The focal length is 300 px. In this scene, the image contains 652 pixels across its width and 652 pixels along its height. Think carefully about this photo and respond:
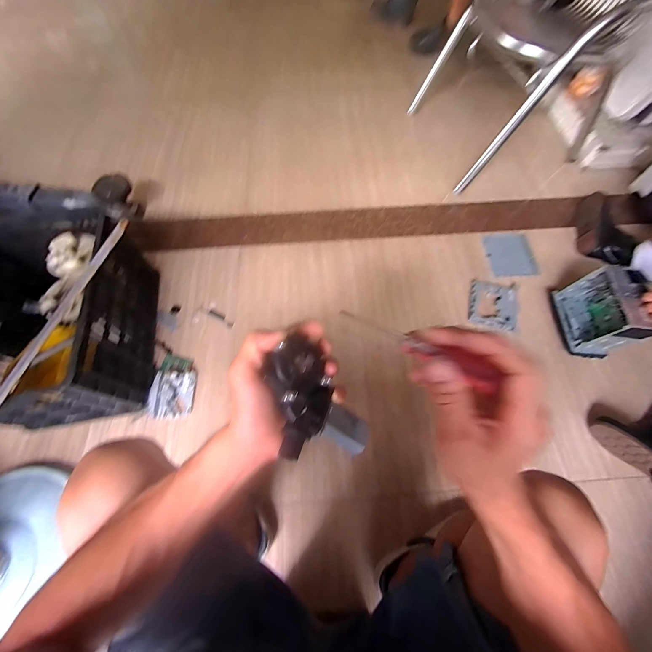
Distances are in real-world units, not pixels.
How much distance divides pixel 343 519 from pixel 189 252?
0.957 metres

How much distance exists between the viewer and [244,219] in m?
1.130

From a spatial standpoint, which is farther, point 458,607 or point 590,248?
point 590,248

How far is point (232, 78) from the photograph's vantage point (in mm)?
1495

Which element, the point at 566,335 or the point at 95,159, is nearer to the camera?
the point at 566,335

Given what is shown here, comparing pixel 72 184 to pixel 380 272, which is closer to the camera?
pixel 380 272

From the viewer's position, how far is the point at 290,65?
5.061 feet

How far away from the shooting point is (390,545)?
26.42 inches

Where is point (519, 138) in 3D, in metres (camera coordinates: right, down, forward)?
(0.853, -0.827, 1.313)

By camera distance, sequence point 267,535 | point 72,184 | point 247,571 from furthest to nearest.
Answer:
point 72,184 > point 267,535 > point 247,571

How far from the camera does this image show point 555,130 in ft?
4.013

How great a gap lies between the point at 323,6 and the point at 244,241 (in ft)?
6.085

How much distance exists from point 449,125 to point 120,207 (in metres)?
1.356

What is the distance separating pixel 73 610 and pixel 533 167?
5.956ft

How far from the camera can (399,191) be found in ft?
3.775

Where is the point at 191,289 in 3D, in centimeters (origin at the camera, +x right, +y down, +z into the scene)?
(-44.7, -12.2, 98.4)

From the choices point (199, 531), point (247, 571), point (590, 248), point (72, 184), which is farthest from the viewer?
point (72, 184)

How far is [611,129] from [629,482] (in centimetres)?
125.7

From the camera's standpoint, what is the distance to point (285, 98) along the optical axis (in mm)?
1420

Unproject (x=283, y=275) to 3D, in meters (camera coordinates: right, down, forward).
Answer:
(-0.142, -0.168, 0.990)

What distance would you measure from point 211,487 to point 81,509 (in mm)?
148

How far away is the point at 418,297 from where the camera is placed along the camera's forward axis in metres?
0.928

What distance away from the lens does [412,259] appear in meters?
1.002
